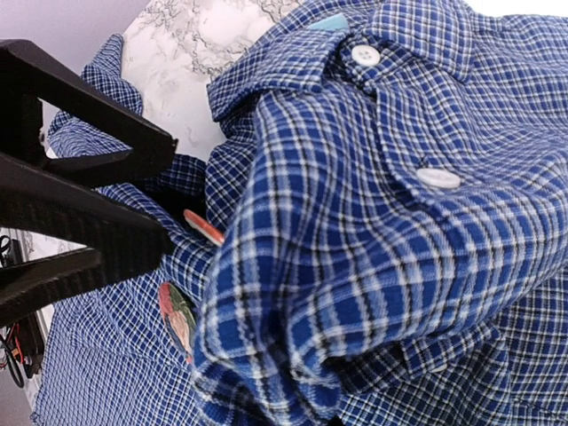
If this photo were printed as a transparency, would the white button at x=438, y=177 appear on the right or left when viewed face-down? Left.
If the hand sits mid-frame, which side of it, right or left, has less room to spare because of the white button at x=438, y=177? Right.
